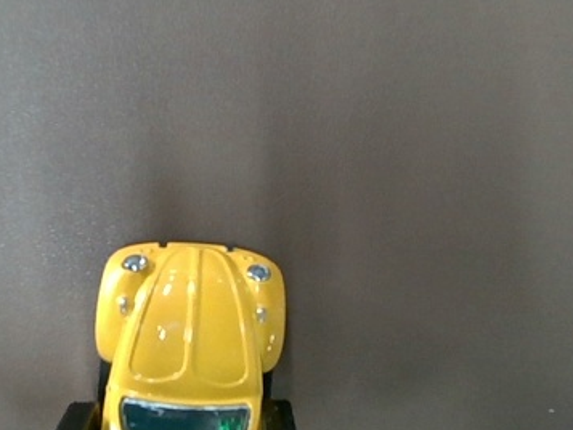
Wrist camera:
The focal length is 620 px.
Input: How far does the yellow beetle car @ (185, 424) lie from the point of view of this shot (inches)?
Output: Looks like 5.3 inches.
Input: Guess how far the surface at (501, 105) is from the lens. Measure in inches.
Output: Close to 6.8 inches.
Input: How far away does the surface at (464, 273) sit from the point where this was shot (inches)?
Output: Roughly 6.9 inches from the viewpoint.
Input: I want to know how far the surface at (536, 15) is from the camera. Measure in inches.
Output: The depth is 6.8 inches.
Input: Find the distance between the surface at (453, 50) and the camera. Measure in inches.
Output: Around 6.7 inches.
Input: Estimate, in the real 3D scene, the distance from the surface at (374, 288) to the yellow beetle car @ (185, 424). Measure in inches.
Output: They're about 2.5 inches apart.
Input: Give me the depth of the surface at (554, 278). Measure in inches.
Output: About 7.1 inches from the camera.
